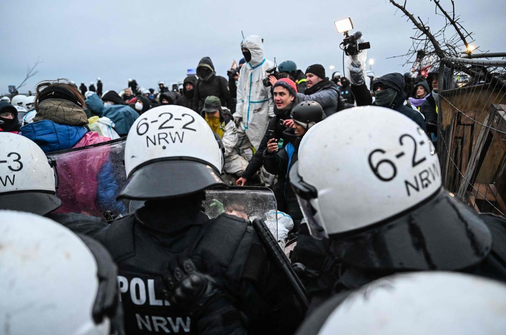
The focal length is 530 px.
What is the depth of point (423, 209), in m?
1.429
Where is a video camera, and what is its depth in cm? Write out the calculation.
Position in the image: (351, 39)
Edge pixels: (339, 20), (359, 52)
Size in the image = sqrt((359 - 339)^2 + (52 - 20)^2) = 38 px
True size ≈ 25.4 cm
Depth = focal length * true size / size in the image = 530 * 25.4 / 38 = 354.3 cm
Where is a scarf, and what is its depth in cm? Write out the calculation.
Position in the image: (61, 112)
Edge pixels: (38, 109), (87, 118)
Size in the image = sqrt((87 - 38)^2 + (118 - 109)^2) = 50 px
True size ≈ 24.8 cm
Depth = focal length * true size / size in the image = 530 * 24.8 / 50 = 262.9 cm
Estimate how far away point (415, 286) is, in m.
1.124
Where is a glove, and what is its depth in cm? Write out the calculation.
Position in the image: (190, 288)
Edge pixels: (169, 270), (210, 303)
Size in the image = sqrt((210 - 169)^2 + (303 - 270)^2) = 53 px
True size ≈ 15.1 cm
Depth = focal length * true size / size in the image = 530 * 15.1 / 53 = 151.0 cm
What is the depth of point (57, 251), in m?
1.221
